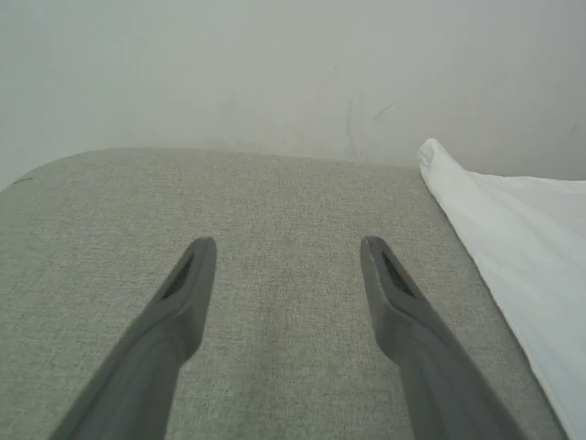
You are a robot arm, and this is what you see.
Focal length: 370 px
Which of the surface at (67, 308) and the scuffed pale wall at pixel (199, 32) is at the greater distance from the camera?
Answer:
the scuffed pale wall at pixel (199, 32)
